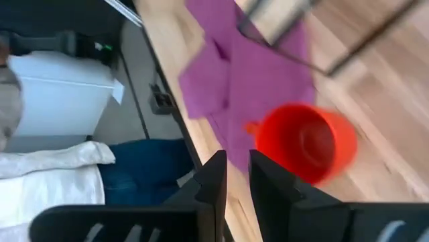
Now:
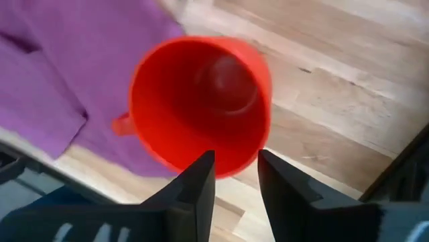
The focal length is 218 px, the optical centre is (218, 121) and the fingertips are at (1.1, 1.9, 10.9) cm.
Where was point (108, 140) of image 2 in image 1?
[228, 129]
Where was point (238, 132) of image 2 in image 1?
[309, 173]
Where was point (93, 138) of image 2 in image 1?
[219, 122]
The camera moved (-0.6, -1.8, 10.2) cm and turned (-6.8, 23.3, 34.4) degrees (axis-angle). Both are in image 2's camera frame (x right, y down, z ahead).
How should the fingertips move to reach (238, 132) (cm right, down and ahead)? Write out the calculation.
Match in image 1: (309, 173)
Lens distortion: small
With the camera's turn undone = (309, 173) rotated by (6.8, -23.3, -34.4) degrees = (224, 114)
Shift in y = 114 - 132 = -18 px
Pixels from centre = 114 - 121 = -7 px
Depth = (focal length * move down - pixels from centre * move ahead) / shift = (218 * (-1.8) - (-7) * 10.2) / (-18) = (-392.4 - (-71.4)) / (-18) = -321 / (-18) = 17.8 cm
Right of the camera = (x - centre x) * depth / focal length = (238 - 218) * 17.8 / 218 = 1.6 cm
Down from the camera = (y - centre y) * depth / focal length = (132 - 121) * 17.8 / 218 = 0.9 cm
Offset = (right, down, depth) - fingertips = (1.6, 0.9, 17.8) - (1.1, 1.9, 10.9) = (0.5, -1.0, 6.9) cm
Is that point where the fingertips would close? no
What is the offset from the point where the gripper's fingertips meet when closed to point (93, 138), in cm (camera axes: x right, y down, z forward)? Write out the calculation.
Match in image 1: (219, 122)
Lens distortion: small
With the camera's turn undone = (219, 122) rotated by (6.8, -23.3, -34.4) degrees = (123, 123)
Shift in x = 123 - 93 = 30 px
Pixels from centre = 123 - 218 = -95 px
Depth = (focal length * move right - pixels from centre * move ahead) / shift = (218 * (-0.6) - (-95) * 10.2) / 30 = (-130.8 - (-969)) / 30 = 838.2 / 30 = 27.9 cm
Right of the camera ≈ -16.2 cm
Down from the camera ≈ 2.3 cm
Offset = (right, down, depth) - fingertips = (-16.2, 2.3, 27.9) - (1.1, 1.9, 10.9) = (-17.3, 0.4, 17.0) cm
Is that point where the fingertips would close? no
